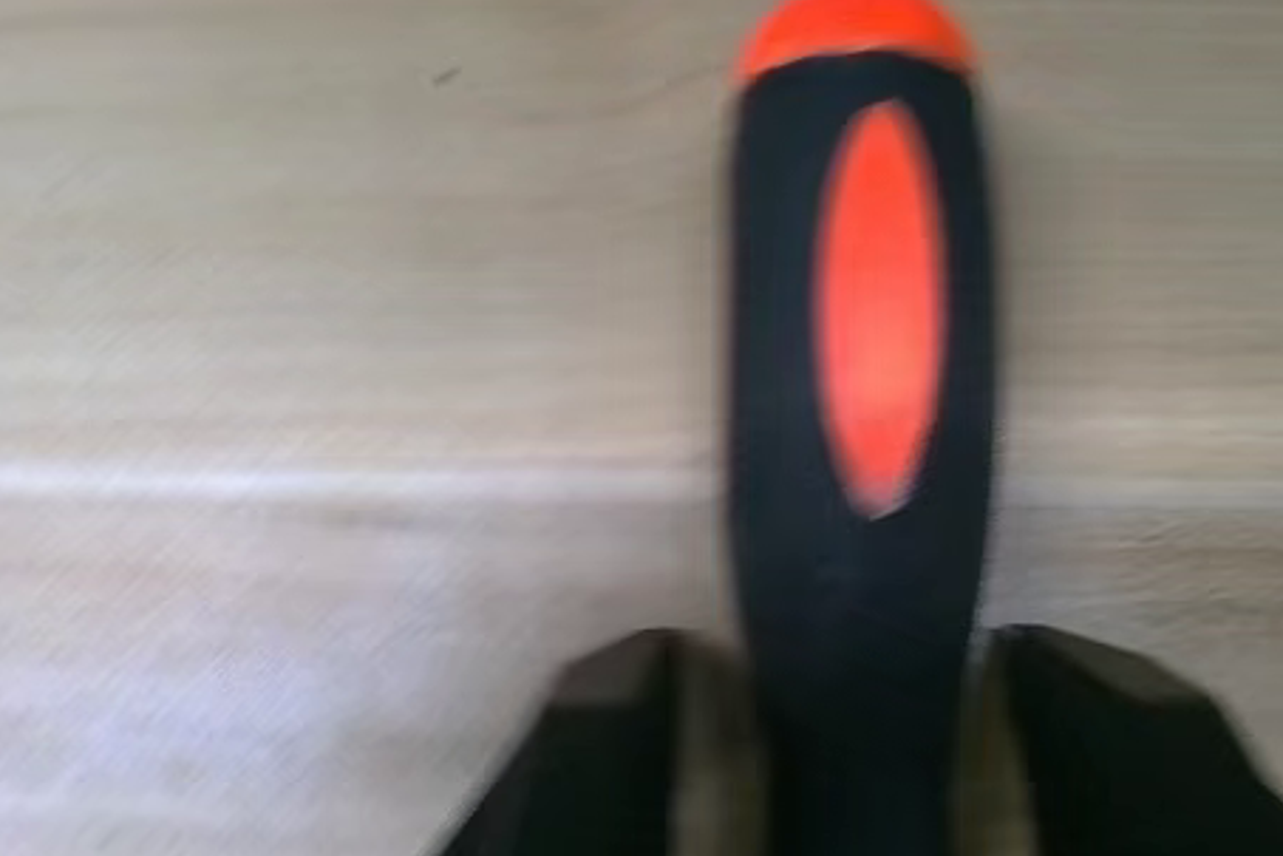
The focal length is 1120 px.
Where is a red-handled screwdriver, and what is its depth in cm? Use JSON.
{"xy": [859, 194], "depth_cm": 9.1}
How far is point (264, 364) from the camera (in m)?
0.109
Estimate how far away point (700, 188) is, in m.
0.111
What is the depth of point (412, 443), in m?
0.108
